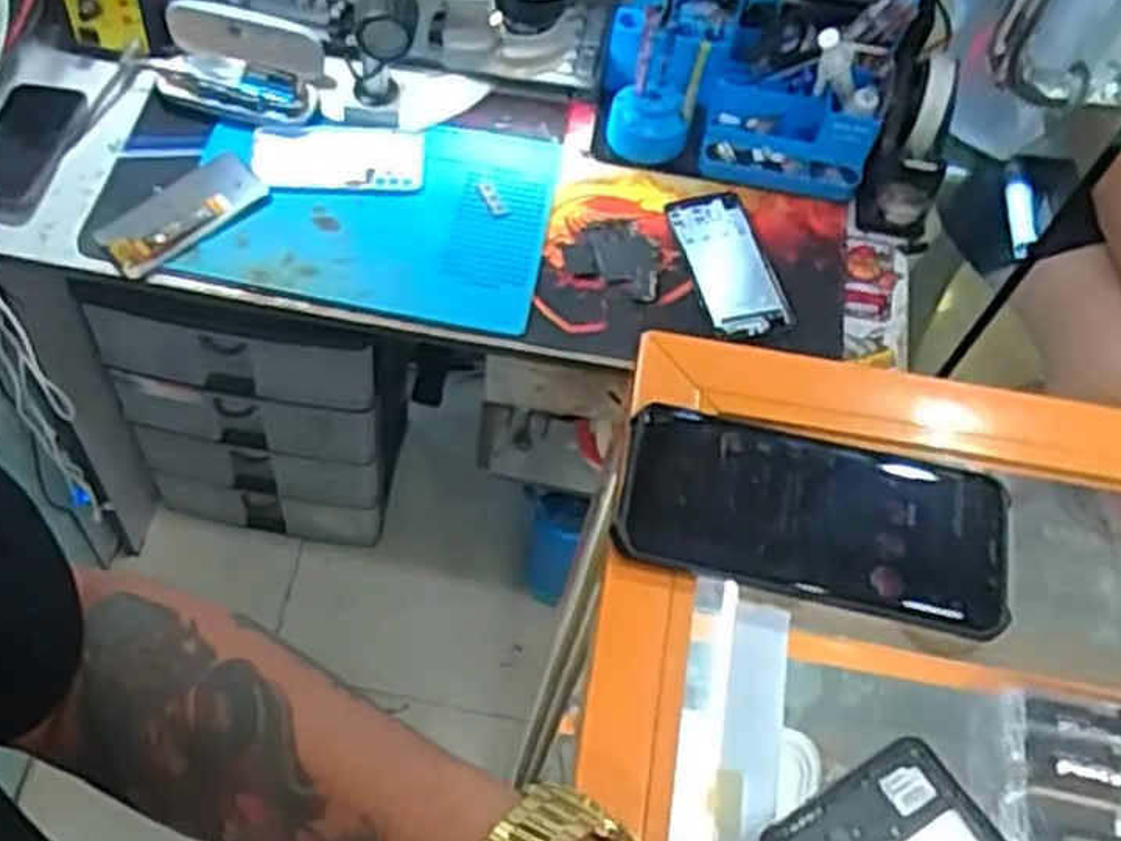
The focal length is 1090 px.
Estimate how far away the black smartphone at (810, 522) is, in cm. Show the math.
Edges: (624, 478), (1009, 562)
Physical span across the view ≈ 15.7 cm
Span in the image = √((1009 - 624)² + (562 - 478)²) = 394 px
Depth = focal length × physical span / span in the image = 1090 × 15.7 / 394 = 43.4 cm
